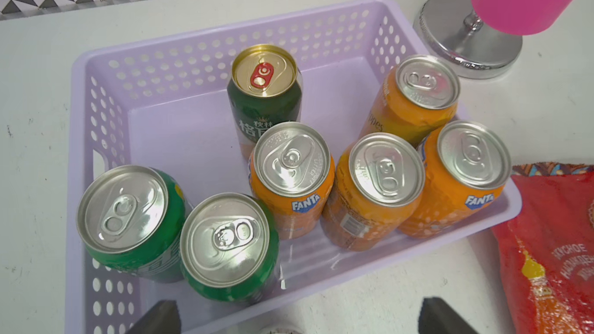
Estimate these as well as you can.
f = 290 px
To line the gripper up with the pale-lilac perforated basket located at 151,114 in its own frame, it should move 15.5 cm left and 4.7 cm down.
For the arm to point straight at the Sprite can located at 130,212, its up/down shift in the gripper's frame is 3.5 cm down.
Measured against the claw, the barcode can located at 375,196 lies right.
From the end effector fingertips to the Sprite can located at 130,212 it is 13.0 cm.
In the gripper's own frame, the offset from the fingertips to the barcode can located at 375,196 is 6.3 cm right, 3.6 cm down and 10.0 cm forward.
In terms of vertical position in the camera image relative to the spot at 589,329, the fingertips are further up.
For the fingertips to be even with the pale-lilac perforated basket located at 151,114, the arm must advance 26.0 cm.
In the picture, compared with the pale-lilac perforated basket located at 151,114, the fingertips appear lower.
